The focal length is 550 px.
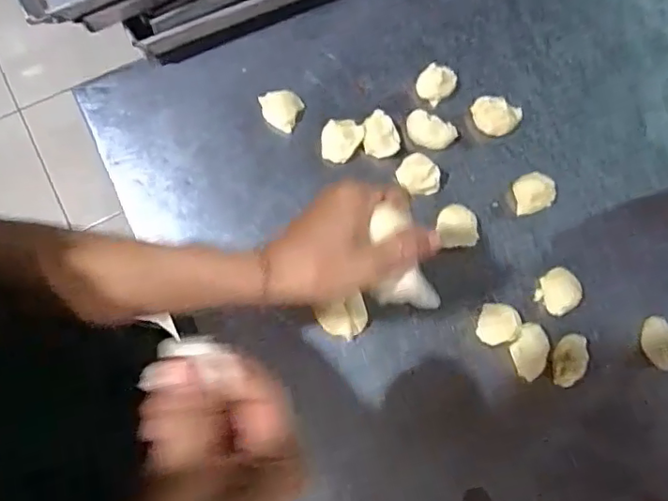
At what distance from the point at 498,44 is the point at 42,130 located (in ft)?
4.217

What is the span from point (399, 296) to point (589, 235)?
1.025ft

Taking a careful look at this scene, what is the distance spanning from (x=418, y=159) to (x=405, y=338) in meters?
0.186

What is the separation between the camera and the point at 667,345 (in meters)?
0.549

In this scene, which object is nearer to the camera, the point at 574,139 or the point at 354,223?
the point at 354,223

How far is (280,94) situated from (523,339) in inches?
13.97

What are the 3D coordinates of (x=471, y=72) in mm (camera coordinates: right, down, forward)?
(158, -204, 632)

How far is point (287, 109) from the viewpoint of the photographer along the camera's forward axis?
1.912 feet

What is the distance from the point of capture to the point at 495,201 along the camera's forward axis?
0.600 m

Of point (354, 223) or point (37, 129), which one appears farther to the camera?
point (37, 129)

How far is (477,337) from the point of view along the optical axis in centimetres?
55.1

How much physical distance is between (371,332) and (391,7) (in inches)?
14.95

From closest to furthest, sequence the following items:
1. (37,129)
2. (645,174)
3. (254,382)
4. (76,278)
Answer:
1. (254,382)
2. (76,278)
3. (645,174)
4. (37,129)

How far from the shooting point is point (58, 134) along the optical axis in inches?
58.00

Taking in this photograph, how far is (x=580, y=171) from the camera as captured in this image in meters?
0.614

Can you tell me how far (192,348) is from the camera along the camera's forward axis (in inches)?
9.88

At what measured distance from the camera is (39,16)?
0.515 meters

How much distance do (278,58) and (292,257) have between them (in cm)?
34.3

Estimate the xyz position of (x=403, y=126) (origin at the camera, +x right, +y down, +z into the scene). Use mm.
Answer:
(77, -138, 609)

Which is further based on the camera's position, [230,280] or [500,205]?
[500,205]

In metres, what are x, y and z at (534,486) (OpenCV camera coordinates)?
(0.195, 0.230, 0.535)

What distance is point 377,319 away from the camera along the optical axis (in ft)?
1.859

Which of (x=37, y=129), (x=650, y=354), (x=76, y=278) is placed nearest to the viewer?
(x=76, y=278)
